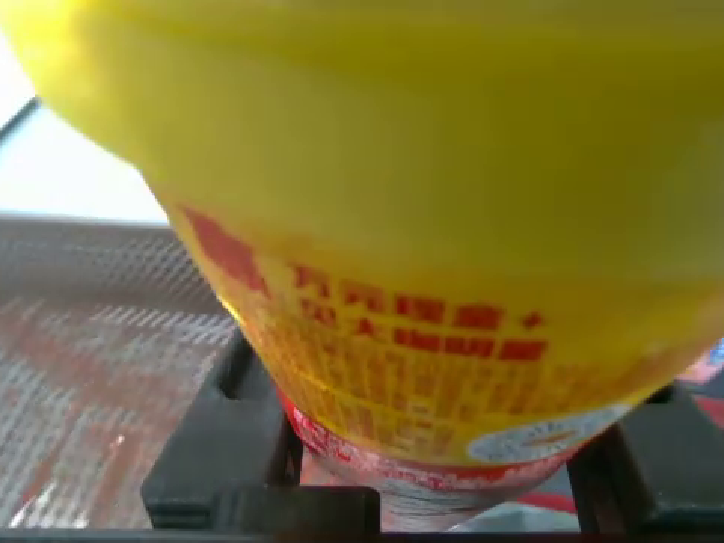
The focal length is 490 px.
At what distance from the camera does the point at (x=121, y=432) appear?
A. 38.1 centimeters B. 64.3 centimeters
A. 38.1 centimeters
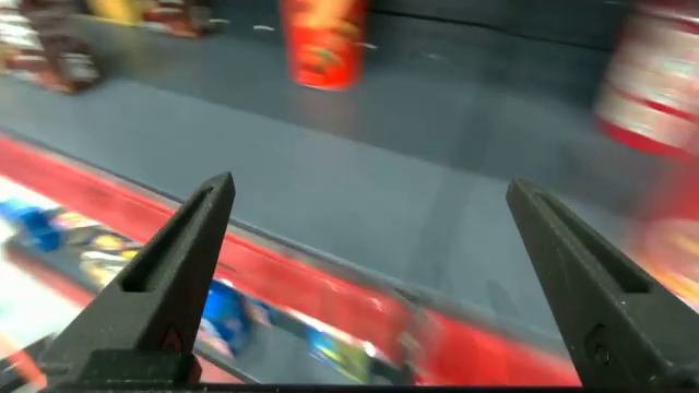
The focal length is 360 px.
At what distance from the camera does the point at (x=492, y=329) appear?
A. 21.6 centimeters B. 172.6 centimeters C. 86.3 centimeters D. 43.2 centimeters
A. 21.6 centimeters
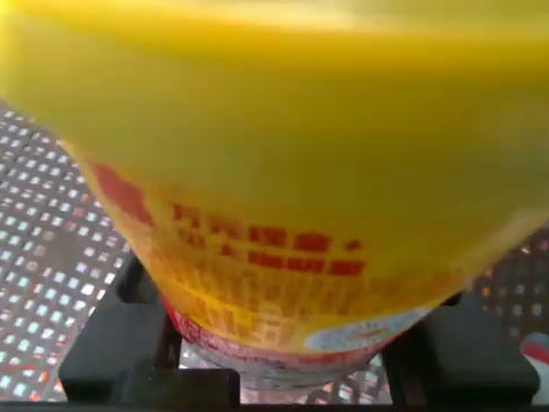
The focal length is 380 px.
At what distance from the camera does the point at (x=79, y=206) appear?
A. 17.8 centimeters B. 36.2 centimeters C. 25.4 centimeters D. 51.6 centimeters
C. 25.4 centimeters
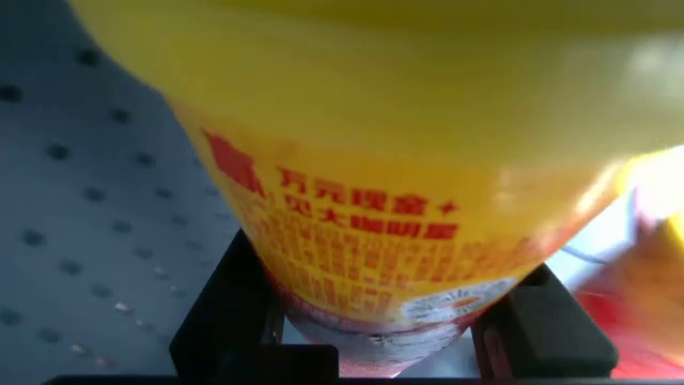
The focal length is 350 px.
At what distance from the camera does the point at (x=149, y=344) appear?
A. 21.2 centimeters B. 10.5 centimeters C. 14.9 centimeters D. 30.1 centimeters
A. 21.2 centimeters
